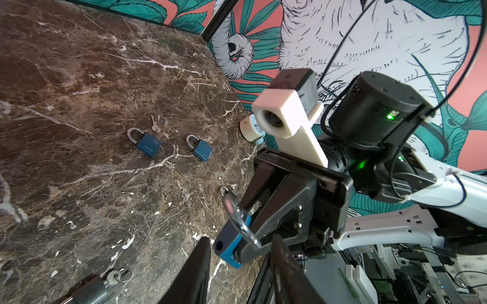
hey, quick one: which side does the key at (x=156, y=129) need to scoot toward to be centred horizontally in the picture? right
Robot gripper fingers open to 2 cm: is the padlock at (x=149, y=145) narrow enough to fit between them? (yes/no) no
